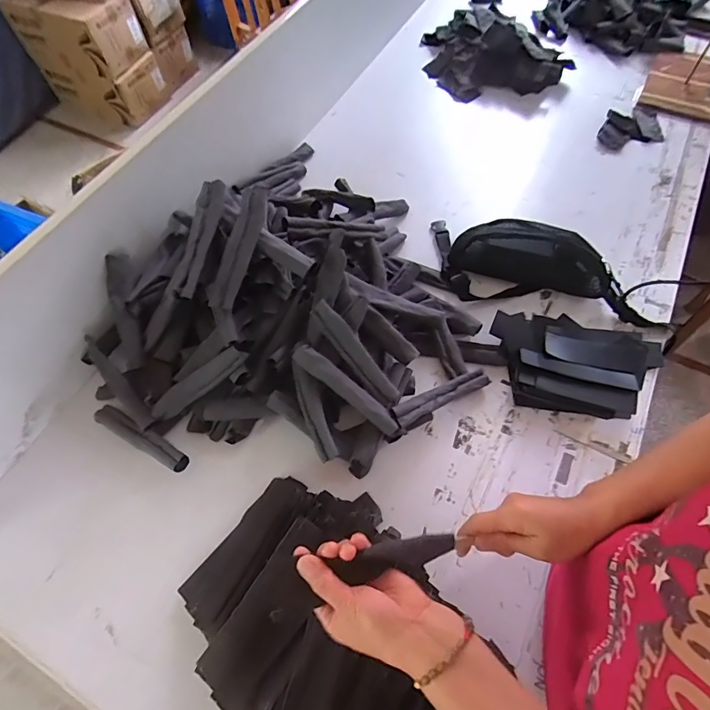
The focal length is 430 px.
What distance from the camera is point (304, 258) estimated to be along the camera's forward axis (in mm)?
644

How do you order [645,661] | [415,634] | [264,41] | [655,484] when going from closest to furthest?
1. [645,661]
2. [415,634]
3. [655,484]
4. [264,41]

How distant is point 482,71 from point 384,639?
124.5 cm

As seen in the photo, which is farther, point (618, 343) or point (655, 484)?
point (618, 343)

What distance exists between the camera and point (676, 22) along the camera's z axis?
1239mm

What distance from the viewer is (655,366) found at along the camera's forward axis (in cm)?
73.3

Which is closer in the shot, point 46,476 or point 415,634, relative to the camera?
point 415,634

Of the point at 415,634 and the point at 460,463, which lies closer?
the point at 415,634

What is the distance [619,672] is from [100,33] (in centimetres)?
259.4

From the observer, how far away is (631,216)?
0.934 metres

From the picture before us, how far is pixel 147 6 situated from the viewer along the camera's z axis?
1935mm

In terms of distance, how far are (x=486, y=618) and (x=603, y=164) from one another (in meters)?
1.009

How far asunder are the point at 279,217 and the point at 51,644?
0.683 m

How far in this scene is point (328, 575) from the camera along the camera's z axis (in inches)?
15.01

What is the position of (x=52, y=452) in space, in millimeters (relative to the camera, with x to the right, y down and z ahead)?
(-496, 160, 703)

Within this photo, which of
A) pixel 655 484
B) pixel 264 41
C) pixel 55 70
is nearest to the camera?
pixel 655 484

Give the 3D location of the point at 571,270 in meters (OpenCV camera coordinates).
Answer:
(0.401, -0.156, 0.792)

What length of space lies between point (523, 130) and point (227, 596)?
4.151ft

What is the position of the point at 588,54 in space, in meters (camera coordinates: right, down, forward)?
(0.630, -0.813, 1.158)

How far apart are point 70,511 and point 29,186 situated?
210.5 cm

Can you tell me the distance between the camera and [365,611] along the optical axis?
0.368 m

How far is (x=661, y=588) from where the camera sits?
280 millimetres

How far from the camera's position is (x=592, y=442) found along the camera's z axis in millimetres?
689
